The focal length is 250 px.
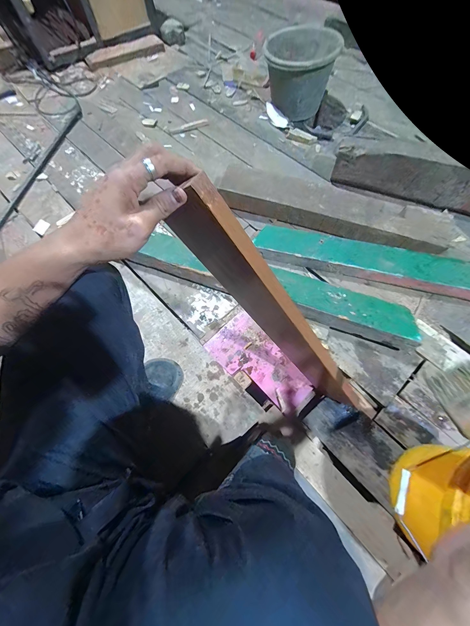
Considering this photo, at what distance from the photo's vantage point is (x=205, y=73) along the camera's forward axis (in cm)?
116.7

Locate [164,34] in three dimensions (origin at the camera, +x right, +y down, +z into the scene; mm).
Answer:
(-358, -1410, 1257)

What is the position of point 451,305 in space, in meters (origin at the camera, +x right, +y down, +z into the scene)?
(0.622, -0.021, 0.715)

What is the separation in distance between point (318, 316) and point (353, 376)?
18.4 centimetres

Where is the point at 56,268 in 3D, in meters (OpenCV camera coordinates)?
(-0.169, -0.042, 0.235)

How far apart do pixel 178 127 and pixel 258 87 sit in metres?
0.413

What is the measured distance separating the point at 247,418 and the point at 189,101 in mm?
1304

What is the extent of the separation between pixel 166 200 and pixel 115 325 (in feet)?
0.564

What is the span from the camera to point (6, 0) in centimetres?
104.6

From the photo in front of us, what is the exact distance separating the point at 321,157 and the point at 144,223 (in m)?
0.971

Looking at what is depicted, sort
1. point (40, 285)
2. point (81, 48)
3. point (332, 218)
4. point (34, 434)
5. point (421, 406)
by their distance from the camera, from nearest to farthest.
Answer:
point (40, 285)
point (34, 434)
point (421, 406)
point (332, 218)
point (81, 48)

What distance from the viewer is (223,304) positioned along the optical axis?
74.1 centimetres

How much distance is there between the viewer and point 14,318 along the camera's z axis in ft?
0.796

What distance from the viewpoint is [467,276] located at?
0.679 m

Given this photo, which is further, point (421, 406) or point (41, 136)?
point (41, 136)

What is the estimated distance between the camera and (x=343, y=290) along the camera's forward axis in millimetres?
684

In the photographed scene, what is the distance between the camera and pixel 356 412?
0.626 meters

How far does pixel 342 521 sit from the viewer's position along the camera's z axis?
540mm

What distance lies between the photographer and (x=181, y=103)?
43.30 inches

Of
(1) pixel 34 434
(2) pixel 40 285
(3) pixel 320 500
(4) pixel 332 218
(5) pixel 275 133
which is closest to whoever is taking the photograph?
(2) pixel 40 285

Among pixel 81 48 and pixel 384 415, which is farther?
pixel 81 48

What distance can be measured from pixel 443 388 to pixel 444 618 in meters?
0.224
